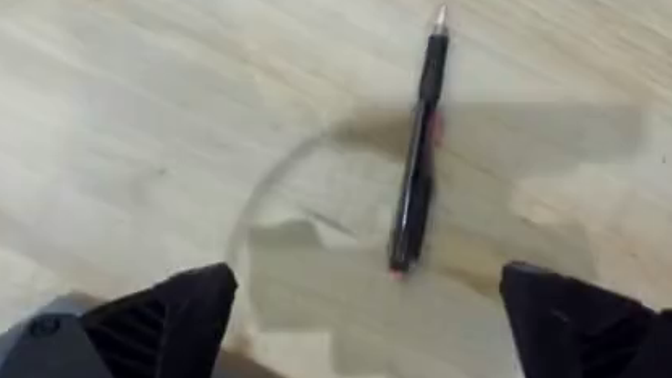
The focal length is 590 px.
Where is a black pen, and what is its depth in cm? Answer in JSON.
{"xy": [415, 191], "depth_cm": 32.1}
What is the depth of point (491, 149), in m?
0.326
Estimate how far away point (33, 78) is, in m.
0.324
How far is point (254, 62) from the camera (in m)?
0.322
